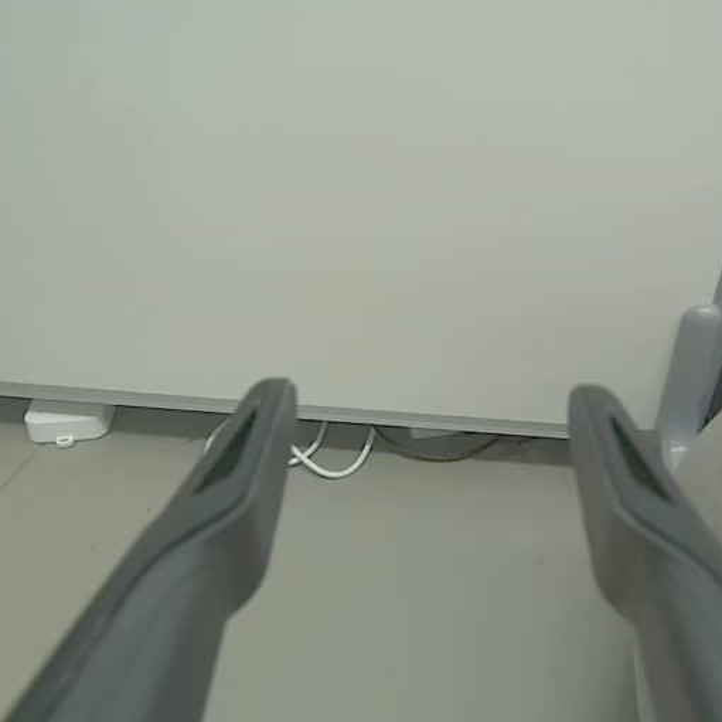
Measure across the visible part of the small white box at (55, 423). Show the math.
Physical span ≈ 9.8 cm
Opposite edges: (26, 421), (109, 427)
Span in pixels = sqrt((109 - 26)^2 + (427 - 421)^2) = 83 px
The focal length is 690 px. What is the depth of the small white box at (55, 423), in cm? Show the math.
Depth = focal length * physical span / span in pixels = 690 * 9.8 / 83 = 81.5 cm
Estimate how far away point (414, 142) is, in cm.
61.1
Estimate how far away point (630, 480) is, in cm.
8.4
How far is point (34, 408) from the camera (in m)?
0.847
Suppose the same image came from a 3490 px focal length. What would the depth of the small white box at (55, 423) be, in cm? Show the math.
Depth = focal length * physical span / span in pixels = 3490 * 9.8 / 83 = 412.1 cm
